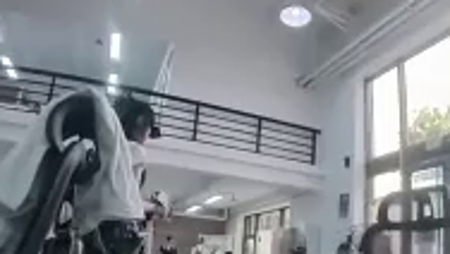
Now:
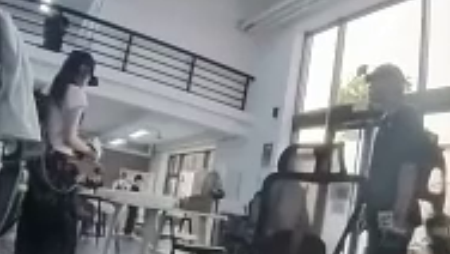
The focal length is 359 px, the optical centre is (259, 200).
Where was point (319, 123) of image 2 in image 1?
[393, 166]
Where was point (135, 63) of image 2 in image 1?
[203, 132]
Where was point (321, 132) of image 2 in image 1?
[396, 176]
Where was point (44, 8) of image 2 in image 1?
[112, 89]
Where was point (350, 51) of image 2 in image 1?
[412, 90]
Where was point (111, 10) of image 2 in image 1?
[175, 85]
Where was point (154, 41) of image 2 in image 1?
[219, 109]
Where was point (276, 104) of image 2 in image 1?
[346, 153]
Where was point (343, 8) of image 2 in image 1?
[399, 48]
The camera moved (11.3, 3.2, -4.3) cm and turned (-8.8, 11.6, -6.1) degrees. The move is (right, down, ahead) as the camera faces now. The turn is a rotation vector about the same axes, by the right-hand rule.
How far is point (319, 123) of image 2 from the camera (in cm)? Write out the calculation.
Match in image 1: (393, 166)
Lens distortion: small
Corrected for the turn = (393, 166) rotated by (8.8, -11.6, 6.1) degrees = (323, 123)
Shift in x = 323 - 319 = 4 px, too small to triangulate
Depth by eye ≈ 583.7 cm
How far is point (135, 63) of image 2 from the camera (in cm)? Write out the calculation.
Match in image 1: (203, 132)
Lens distortion: too large to triangulate
Depth by eye ≈ 573.0 cm
